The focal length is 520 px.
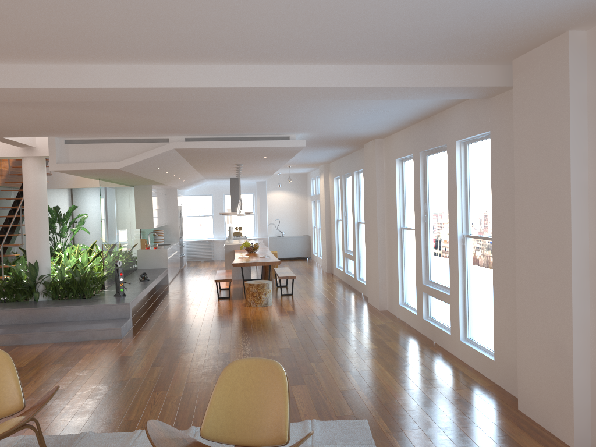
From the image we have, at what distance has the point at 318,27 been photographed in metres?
3.19

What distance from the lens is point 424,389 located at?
15.4 ft

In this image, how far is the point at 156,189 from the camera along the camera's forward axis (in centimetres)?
1236

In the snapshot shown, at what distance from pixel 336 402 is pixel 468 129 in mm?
2923

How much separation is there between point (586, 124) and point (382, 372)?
2989 millimetres

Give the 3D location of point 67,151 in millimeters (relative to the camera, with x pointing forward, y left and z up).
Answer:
(6940, 3103, 974)

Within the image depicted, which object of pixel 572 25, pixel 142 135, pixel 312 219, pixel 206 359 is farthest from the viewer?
pixel 312 219

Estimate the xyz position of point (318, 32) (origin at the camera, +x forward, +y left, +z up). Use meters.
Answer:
(3.28, -0.13, 1.21)

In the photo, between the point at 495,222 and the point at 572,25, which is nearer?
the point at 572,25

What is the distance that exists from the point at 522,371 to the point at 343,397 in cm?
150

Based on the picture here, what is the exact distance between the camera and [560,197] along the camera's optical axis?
354 cm

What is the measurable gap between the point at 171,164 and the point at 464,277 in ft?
16.9

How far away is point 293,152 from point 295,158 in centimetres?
302

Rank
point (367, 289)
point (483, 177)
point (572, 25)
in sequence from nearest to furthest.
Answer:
point (572, 25)
point (483, 177)
point (367, 289)

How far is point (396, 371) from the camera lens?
5208mm

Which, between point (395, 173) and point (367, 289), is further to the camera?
point (367, 289)

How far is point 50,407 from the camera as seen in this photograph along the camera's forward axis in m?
4.53

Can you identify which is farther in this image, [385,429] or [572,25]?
[385,429]

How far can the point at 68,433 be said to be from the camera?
3.98 meters

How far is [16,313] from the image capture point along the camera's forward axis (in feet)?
23.9

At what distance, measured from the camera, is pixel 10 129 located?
6.09 metres

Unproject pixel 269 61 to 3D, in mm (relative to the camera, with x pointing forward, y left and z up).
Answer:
(3893, 217, 1223)

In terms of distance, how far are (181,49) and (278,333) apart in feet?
14.3
